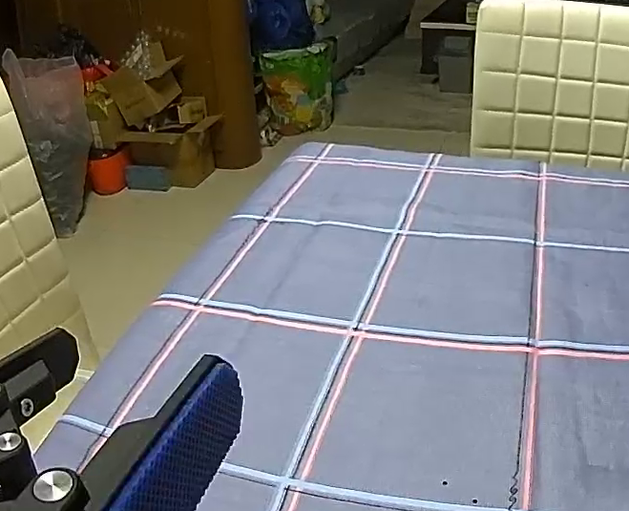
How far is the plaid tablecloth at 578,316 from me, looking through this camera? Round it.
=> approx. 48 centimeters
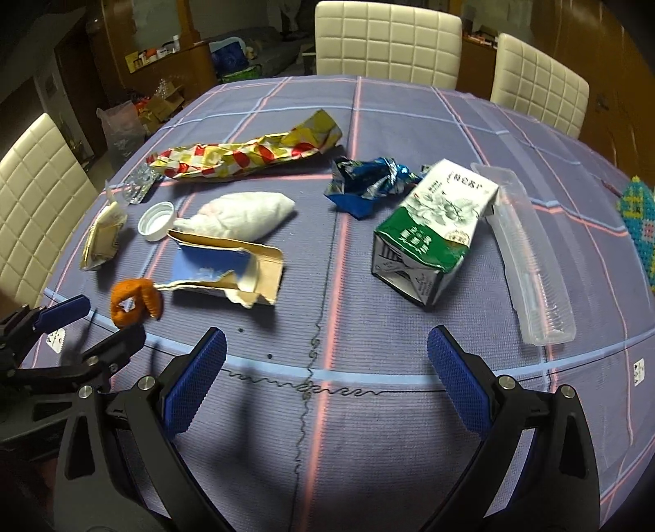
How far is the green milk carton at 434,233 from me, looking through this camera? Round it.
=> approx. 13 centimeters
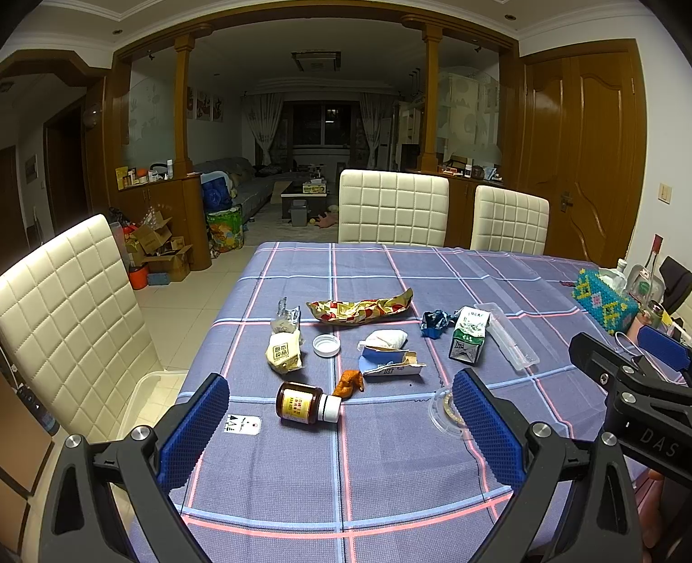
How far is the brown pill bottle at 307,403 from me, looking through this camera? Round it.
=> approx. 27 centimeters
